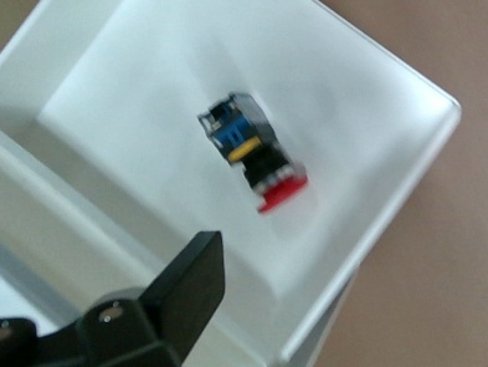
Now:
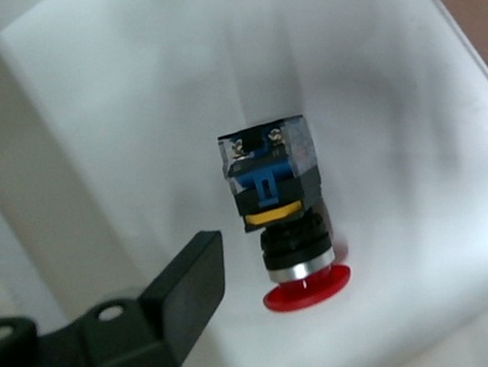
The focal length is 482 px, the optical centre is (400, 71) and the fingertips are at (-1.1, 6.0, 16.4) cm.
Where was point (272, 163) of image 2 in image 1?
[235, 121]
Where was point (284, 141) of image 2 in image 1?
[239, 107]
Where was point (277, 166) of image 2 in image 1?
[238, 122]
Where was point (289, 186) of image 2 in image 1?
[249, 132]
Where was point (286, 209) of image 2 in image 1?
[249, 143]
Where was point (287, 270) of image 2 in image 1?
[264, 182]
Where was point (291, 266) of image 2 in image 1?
[265, 178]
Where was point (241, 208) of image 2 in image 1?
[224, 154]
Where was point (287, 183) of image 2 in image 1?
[248, 131]
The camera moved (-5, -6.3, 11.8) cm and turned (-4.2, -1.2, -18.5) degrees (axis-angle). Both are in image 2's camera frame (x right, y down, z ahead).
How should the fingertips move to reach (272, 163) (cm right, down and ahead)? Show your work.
Same point in image 1: (235, 121)
Lens distortion: small
Corrected for the turn = (235, 121) rotated by (4.2, 1.2, 18.5) degrees = (245, 33)
Parallax in y = 33 - 163 = -130 px
Pixels from centre = 33 - 71 = -38 px
Depth = (focal length * move down - pixels from centre * move ahead) / parallax = (482 * (-6.3) - (-38) * 11.8) / (-130) = (-3036.6 - (-448.4)) / (-130) = -2588.2 / (-130) = 19.9 cm
Right of the camera = (x - centre x) * depth / focal length = (272 - 400) * 19.9 / 482 = -5.3 cm
Down from the camera = (y - centre y) * depth / focal length = (163 - 71) * 19.9 / 482 = 3.8 cm
From the fingertips = (right, down, depth) - fingertips = (-5.3, 3.8, 19.9) - (-1.1, 6.0, 16.4) = (-4.2, -2.2, 3.5) cm
Is that point where the fingertips would close? no
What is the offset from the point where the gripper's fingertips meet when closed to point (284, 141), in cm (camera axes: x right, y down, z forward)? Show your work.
Same point in image 1: (239, 107)
Lens distortion: small
Corrected for the turn = (239, 107) rotated by (4.2, 1.2, 18.5) degrees = (252, 21)
Parallax in y = 21 - 141 = -120 px
Pixels from centre = 21 - 71 = -50 px
Depth = (focal length * move down - pixels from centre * move ahead) / parallax = (482 * (-6.3) - (-50) * 11.8) / (-120) = (-3036.6 - (-590)) / (-120) = -2446.6 / (-120) = 20.4 cm
Right of the camera = (x - centre x) * depth / focal length = (284 - 400) * 20.4 / 482 = -4.9 cm
Down from the camera = (y - centre y) * depth / focal length = (141 - 71) * 20.4 / 482 = 3.0 cm
From the fingertips = (right, down, depth) - fingertips = (-4.9, 3.0, 20.4) - (-1.1, 6.0, 16.4) = (-3.8, -3.0, 4.0) cm
Is that point where the fingertips would close? no
